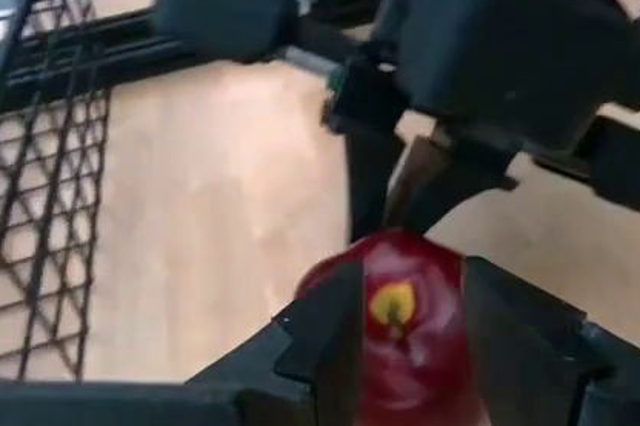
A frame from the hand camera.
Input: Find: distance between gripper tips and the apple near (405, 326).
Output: approximately 14 millimetres
